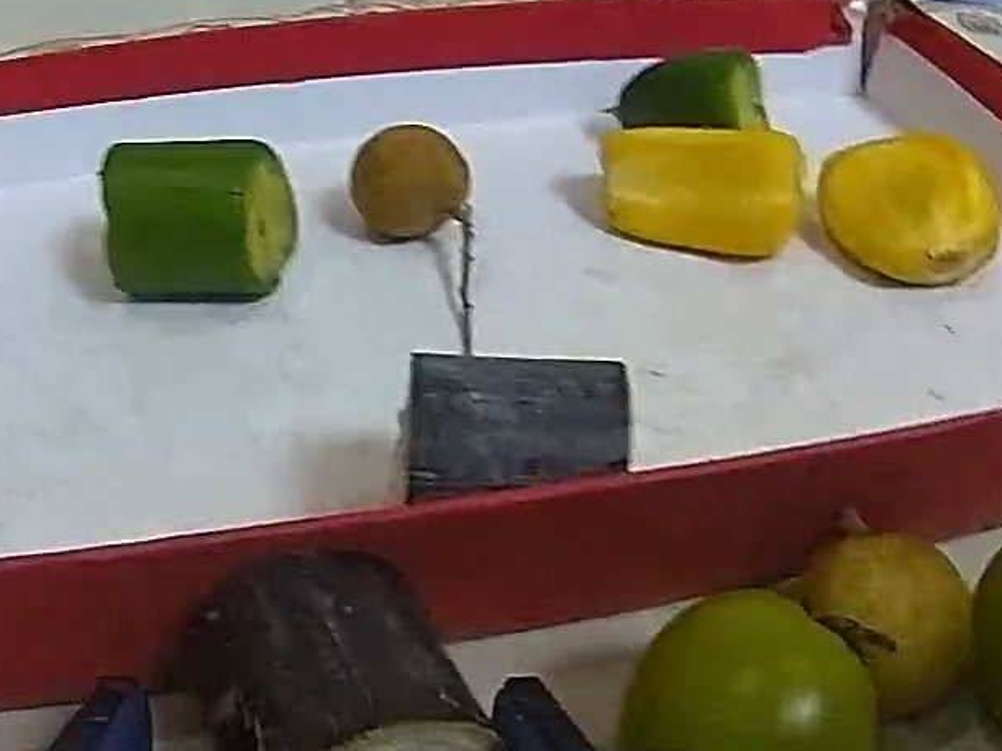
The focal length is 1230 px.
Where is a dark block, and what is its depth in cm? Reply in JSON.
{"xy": [481, 420], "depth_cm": 17.5}
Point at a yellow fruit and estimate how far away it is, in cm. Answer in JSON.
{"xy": [909, 205], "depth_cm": 25.8}
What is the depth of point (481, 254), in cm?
27.6
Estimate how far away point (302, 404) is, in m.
0.235
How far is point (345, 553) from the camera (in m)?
0.163
